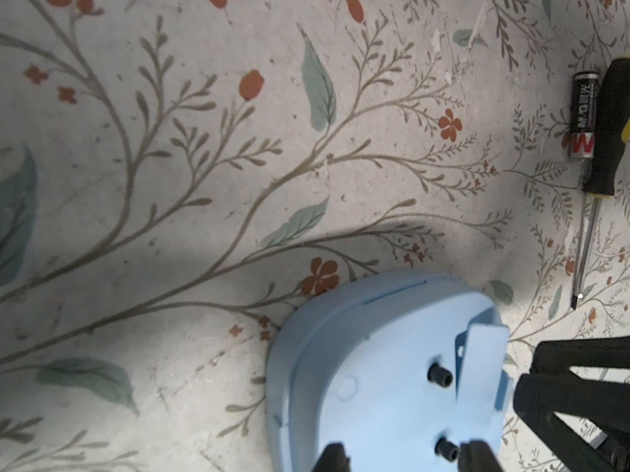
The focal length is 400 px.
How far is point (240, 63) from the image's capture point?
12.8 cm

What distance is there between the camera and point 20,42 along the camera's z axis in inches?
4.22

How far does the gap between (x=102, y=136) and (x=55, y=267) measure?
3.3 cm

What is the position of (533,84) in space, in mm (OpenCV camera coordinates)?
(116, -76, 193)

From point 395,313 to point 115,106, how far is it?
93mm

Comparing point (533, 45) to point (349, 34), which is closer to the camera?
point (349, 34)

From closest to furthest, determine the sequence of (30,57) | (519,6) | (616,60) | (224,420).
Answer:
(30,57) < (224,420) < (519,6) < (616,60)

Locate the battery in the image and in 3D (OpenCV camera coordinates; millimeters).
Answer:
(584, 112), at (156, -67, 204)

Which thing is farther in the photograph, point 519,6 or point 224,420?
point 519,6

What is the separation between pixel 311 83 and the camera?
13.9 centimetres

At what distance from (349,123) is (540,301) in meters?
0.163

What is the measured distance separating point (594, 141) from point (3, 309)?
0.270m

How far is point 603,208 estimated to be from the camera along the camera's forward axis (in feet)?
0.808

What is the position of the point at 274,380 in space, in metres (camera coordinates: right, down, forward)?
(-0.012, 0.043, 0.133)

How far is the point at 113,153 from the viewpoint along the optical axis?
0.386ft

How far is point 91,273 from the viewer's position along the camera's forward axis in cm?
11.9

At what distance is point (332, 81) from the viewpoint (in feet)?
0.466

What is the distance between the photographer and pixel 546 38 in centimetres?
19.4
